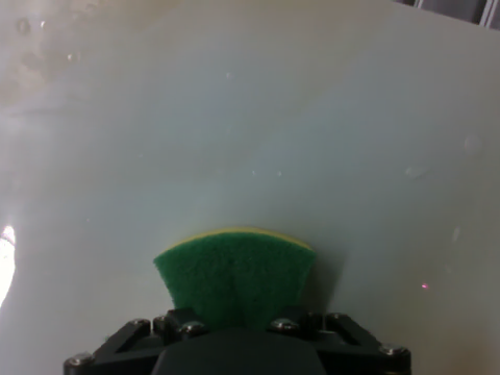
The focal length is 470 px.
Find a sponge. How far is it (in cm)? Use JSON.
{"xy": [234, 271], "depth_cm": 18.0}
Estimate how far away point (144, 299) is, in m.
0.261
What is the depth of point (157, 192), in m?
0.259
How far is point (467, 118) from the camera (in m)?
0.261
